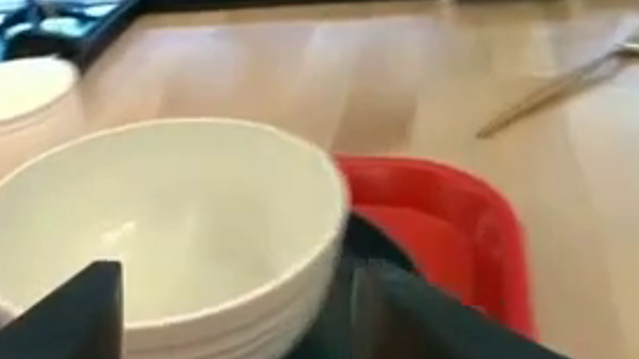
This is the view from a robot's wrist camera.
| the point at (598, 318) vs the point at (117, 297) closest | the point at (117, 297) |
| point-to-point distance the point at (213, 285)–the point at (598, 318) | 0.16 m |
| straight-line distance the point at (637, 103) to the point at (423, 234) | 0.20 m |
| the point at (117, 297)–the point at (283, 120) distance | 0.45 m |
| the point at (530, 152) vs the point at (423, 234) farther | the point at (530, 152) |
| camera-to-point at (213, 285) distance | 0.34 m |
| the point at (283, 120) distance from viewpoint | 0.55 m |
